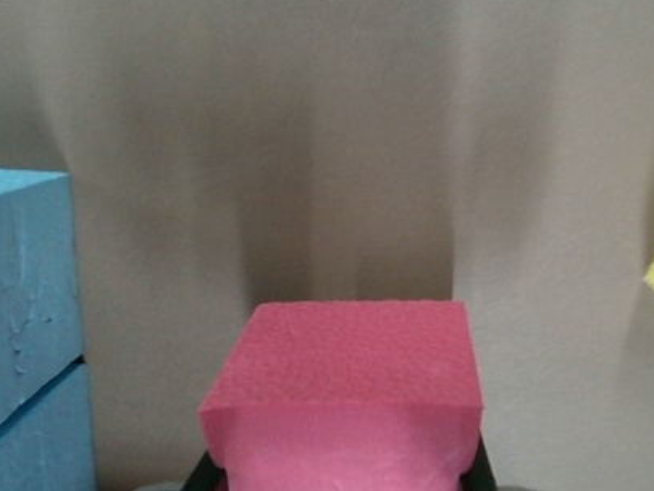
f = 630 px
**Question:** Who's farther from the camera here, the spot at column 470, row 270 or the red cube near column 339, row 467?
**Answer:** spot at column 470, row 270

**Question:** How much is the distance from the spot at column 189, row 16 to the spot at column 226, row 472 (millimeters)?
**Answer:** 126

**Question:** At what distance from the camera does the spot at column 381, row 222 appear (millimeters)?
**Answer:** 194

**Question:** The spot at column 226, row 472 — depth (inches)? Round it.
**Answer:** 5

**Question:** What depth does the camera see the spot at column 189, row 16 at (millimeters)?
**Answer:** 185

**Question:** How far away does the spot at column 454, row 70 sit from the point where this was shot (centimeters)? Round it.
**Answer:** 18

